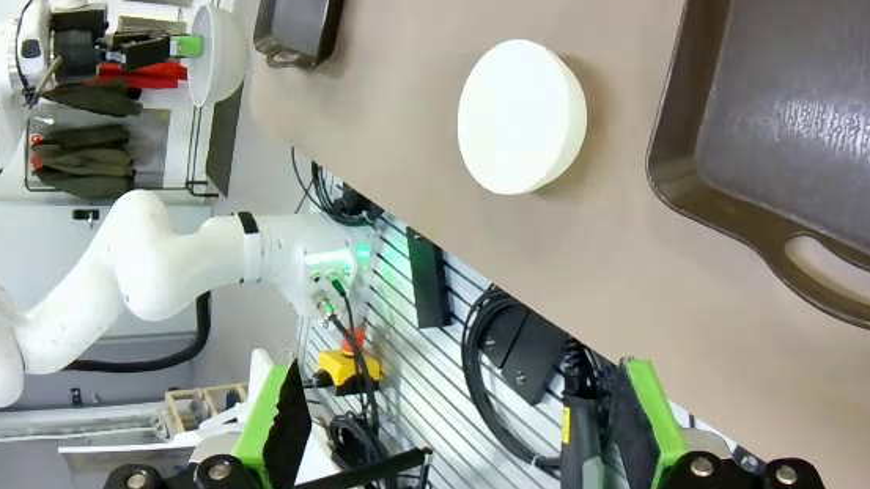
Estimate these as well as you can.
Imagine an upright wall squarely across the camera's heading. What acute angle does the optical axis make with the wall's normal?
Roughly 38°
